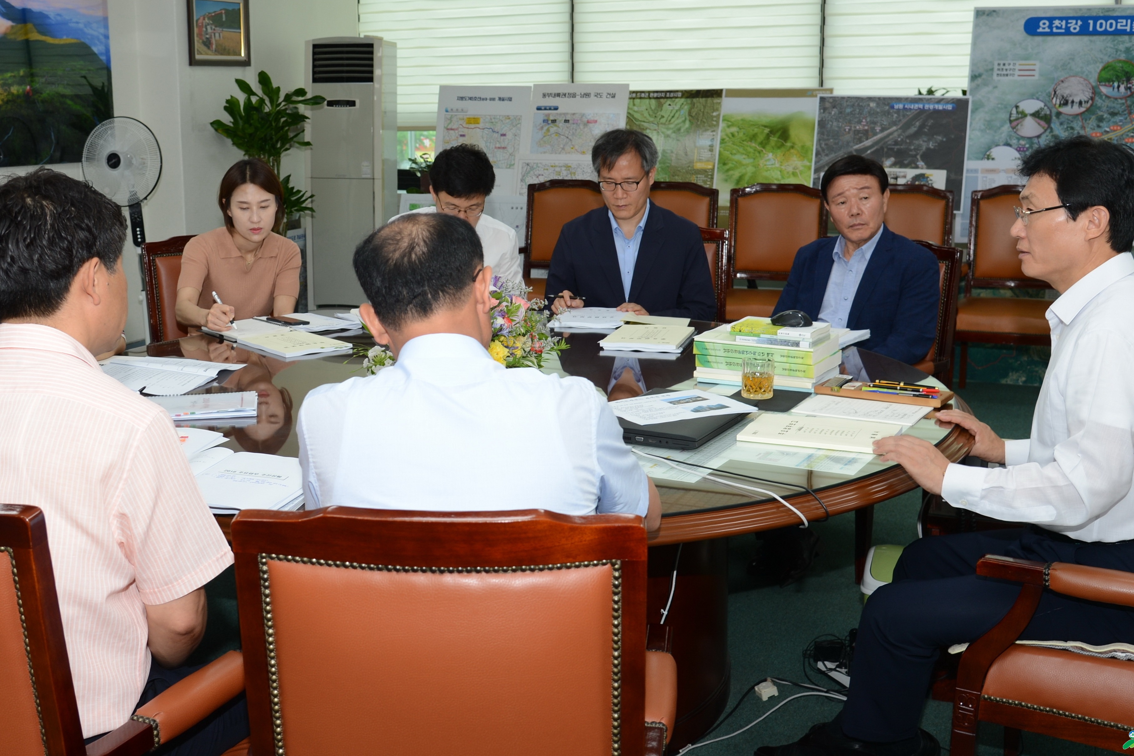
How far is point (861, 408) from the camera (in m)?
2.16
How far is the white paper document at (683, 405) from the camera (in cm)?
212.5
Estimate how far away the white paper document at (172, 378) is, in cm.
256.4
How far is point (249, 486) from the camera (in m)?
1.76
